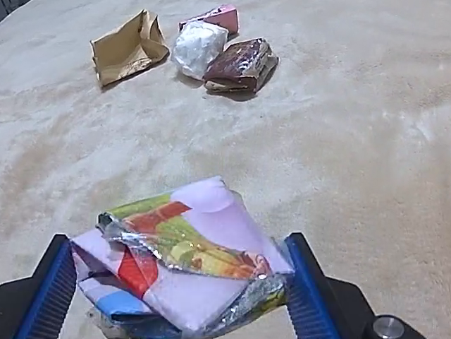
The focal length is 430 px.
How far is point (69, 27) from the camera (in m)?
0.644
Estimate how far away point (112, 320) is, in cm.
9.5
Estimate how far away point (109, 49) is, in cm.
42.8
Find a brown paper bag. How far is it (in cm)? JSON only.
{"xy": [134, 46], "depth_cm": 45.2}
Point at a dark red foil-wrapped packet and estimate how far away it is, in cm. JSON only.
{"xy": [244, 66], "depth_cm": 37.3}
